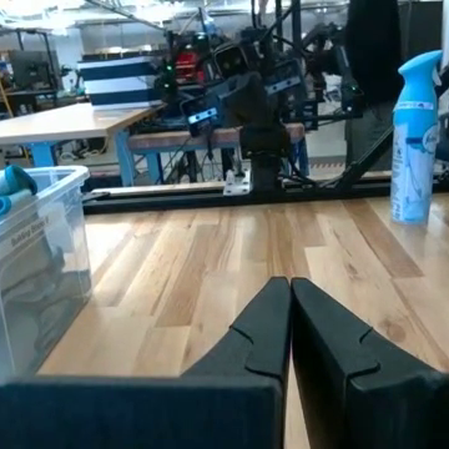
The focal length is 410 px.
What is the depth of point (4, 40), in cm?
366.9
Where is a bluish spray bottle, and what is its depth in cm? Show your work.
Position in the image: (417, 137)
Opposite edges: (409, 224), (419, 56)
Size in the image = √((419 - 409)² + (224 - 56)²) = 168 px
True size ≈ 23.9 cm
Distance = focal length · true size / size in the image = 410 · 23.9 / 168 = 58.3 cm
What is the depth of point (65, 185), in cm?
38.8
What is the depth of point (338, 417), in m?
0.064
